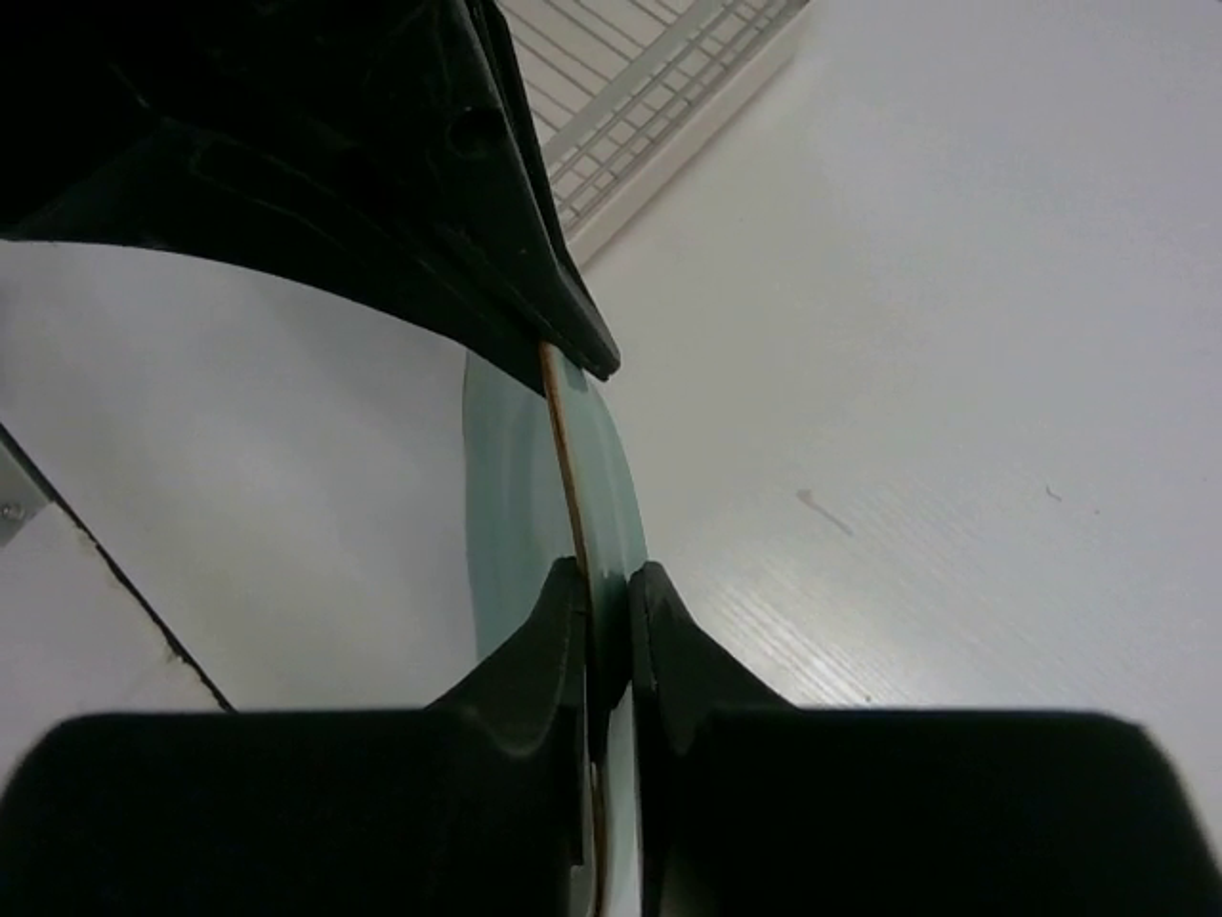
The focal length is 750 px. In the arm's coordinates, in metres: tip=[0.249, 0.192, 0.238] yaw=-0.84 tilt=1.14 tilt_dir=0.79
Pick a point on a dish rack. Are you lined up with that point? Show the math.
Dish rack: pixel (634, 81)
Spot straight below the gripper: (610, 577)
Error right in the image ≈ -0.005 m, after correcting for the viewing angle (in raw pixels, the point is right of the landing spot)
Error up in the image ≈ 0.230 m
Image right, in the arm's axes = (cos(yaw), sin(yaw)) = (cos(-0.84), sin(-0.84)) = (0.667, -0.745)
Image up, in the arm's axes = (-sin(yaw), cos(yaw)) = (0.745, 0.667)
Move = error right × image right + error up × image up = -0.005 × (0.667, -0.745) + 0.230 × (0.745, 0.667) = (0.168, 0.157) m
Target = tip + move = (0.249, 0.192) + (0.168, 0.157) = (0.417, 0.349) m
Length of the move = √(0.168² + 0.157²) = 0.230 m
Lined up (within 0.02 m)? 0.230 ≥ 0.02, so no
